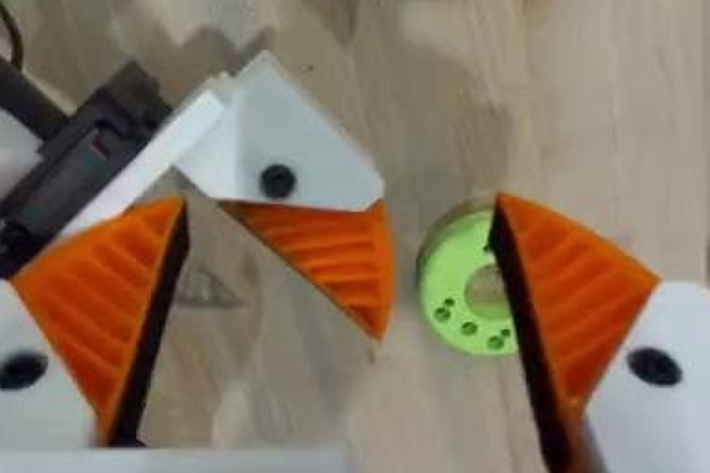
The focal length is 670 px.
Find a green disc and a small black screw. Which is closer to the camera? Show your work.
Green disc: pixel (462, 289), depth ≈ 38.6 cm
Small black screw: pixel (21, 369), depth ≈ 11.8 cm
Comparison: 11.8 < 38.6
Closer to the camera: small black screw
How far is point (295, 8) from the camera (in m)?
0.349
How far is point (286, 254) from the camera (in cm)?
21.8
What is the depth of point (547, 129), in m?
0.372
